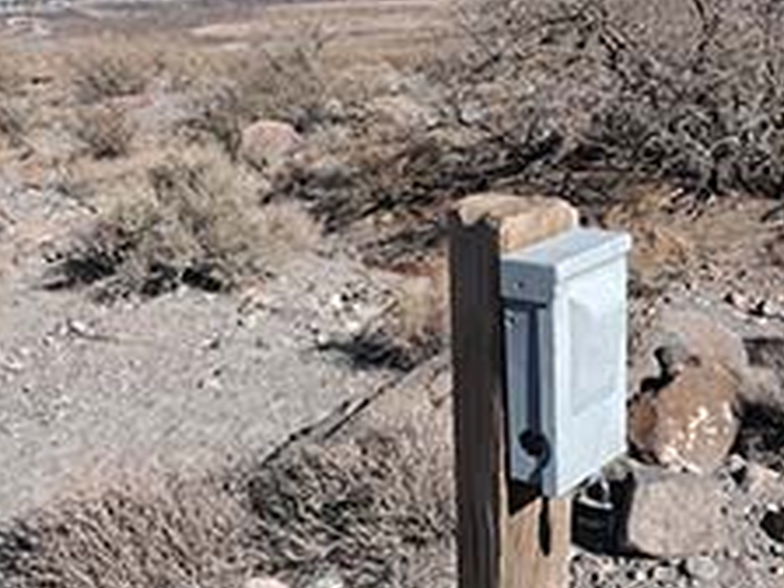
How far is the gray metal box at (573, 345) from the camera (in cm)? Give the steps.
Endpoints: (566, 230), (564, 496)
True size ≈ 37.6 cm
Size in pixels = √((566 - 564)² + (496 - 230)²) = 266 px
Focal length ≈ 1300 px
Distance from the camera = focal length · true size / size in pixels = 1300 · 37.6 / 266 = 183.8 cm
